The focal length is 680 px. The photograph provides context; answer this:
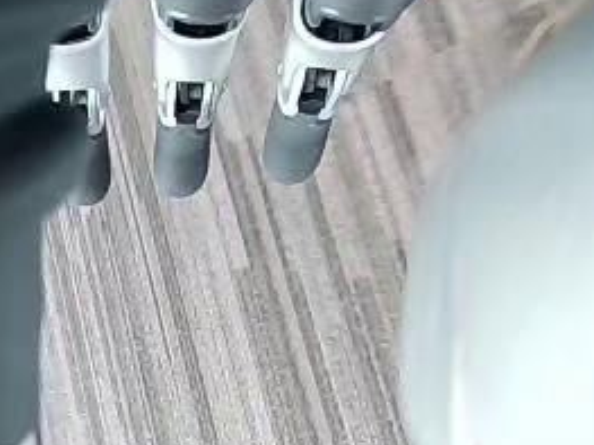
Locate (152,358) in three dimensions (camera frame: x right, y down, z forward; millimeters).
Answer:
(-164, 157, 764)

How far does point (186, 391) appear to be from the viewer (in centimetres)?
74.1

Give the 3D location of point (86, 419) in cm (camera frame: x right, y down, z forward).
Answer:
(-25.7, 24.7, 80.6)

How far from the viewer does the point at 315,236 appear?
0.68 meters

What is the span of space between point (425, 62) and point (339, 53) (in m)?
0.51

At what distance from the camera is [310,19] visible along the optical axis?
0.467 ft

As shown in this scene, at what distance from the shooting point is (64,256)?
843 mm

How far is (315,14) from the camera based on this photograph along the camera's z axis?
140 millimetres

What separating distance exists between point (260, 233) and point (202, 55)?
567 mm

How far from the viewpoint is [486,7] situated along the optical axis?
0.61 meters

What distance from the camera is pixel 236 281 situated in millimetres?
720

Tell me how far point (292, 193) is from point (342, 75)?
1.754ft

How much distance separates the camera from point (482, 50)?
610 millimetres

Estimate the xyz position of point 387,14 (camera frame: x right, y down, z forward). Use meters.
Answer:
(0.016, -0.039, 0.138)

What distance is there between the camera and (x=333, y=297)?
0.67 m

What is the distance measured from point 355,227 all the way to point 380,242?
0.094ft
